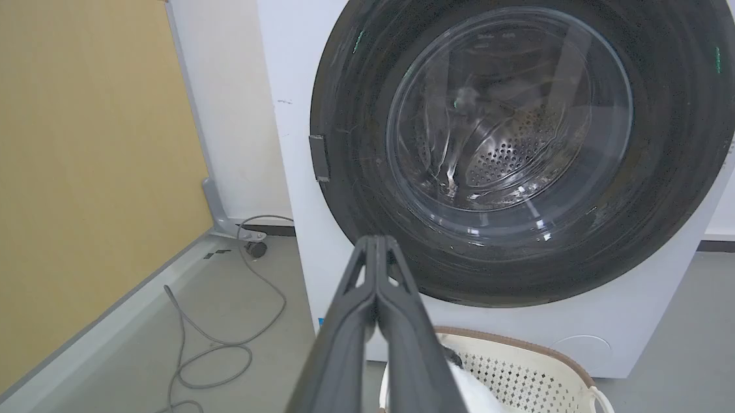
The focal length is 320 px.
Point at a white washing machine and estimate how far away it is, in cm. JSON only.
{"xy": [515, 131], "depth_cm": 44.5}
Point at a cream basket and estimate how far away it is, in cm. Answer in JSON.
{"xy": [541, 385], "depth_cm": 53.4}
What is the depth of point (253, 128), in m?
0.996
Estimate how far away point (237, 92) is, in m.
0.946
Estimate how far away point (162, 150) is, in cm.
87.8
